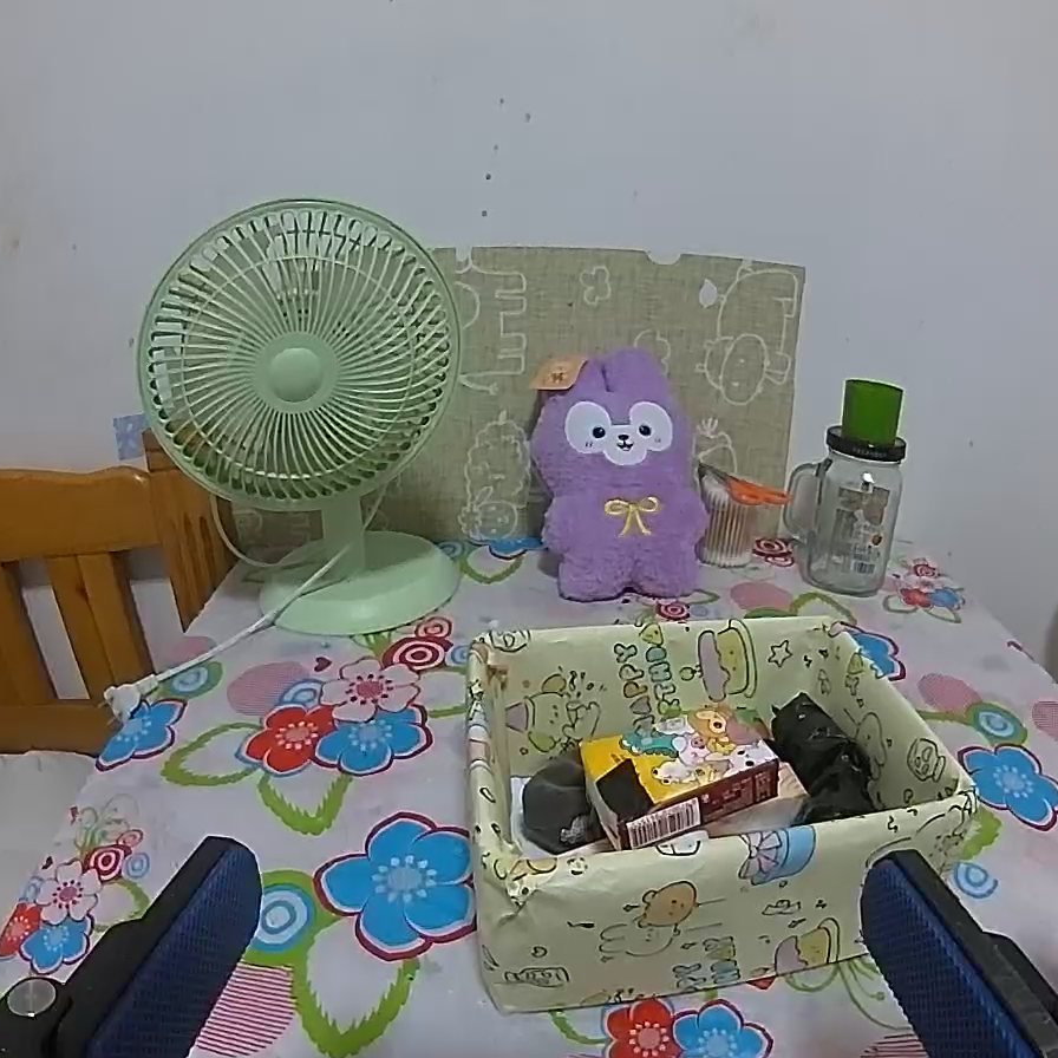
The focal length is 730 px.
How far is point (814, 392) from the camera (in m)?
0.663
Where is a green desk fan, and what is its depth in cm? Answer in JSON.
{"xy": [307, 403], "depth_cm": 41.8}
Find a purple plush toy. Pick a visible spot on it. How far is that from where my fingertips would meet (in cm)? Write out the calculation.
Where the fingertips would meet: at (554, 826), depth: about 13.1 cm
Purple plush toy: at (616, 494), depth: about 57.5 cm
Forward = object depth - fingertip depth = 57.5 - 13.1 = 44.4 cm
Right of the fingertips: about 4.9 cm
Down from the fingertips: about -15.0 cm
Straight-line distance = sqrt(forward^2 + right^2 + down^2) = sqrt(44.4^2 + 4.9^2 + (-15.0)^2) = 47.1 cm
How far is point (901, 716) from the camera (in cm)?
30.0
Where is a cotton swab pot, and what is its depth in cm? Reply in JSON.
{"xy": [732, 521], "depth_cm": 63.9}
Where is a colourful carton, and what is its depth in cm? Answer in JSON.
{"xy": [685, 775], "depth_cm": 28.7}
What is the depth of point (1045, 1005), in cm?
6.3
